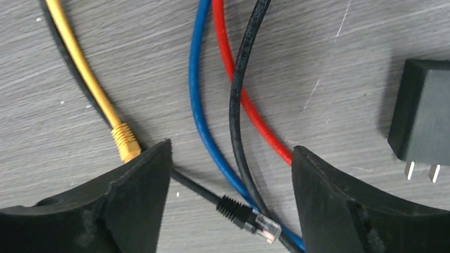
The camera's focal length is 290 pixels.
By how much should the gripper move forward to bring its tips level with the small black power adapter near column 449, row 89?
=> ~0.5in
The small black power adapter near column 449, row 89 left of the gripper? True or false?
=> False
